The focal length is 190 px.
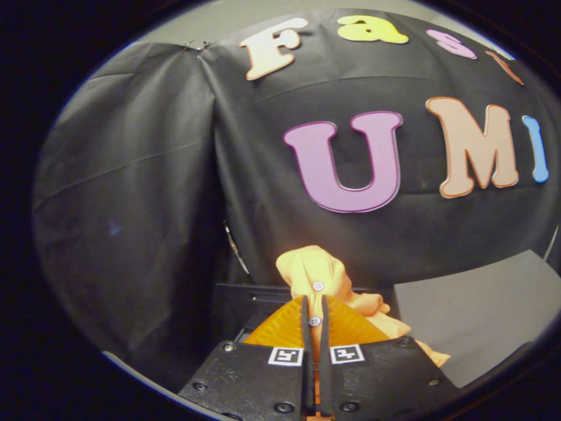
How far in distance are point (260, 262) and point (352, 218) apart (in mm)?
314

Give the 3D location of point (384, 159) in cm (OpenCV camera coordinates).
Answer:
(24.5, -14.5, 39.9)

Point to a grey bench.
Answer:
(482, 310)

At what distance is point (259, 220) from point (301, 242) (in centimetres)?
15.8

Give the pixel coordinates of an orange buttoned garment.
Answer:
(321, 278)

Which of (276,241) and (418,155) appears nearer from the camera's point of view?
(418,155)

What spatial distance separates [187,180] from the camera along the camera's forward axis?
0.446 metres

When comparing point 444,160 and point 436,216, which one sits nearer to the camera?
point 444,160

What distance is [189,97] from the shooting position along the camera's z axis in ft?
1.451

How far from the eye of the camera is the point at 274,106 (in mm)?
478

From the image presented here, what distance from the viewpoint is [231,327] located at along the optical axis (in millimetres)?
504

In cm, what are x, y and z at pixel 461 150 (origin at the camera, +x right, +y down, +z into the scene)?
(42.0, -17.9, 28.0)

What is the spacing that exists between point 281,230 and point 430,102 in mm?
604

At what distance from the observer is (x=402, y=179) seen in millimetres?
399

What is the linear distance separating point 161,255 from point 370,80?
27.01 inches

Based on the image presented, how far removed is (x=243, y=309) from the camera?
414 millimetres

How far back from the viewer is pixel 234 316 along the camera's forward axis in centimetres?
52.8

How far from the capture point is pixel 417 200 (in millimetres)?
402

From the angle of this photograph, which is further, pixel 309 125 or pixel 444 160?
pixel 309 125
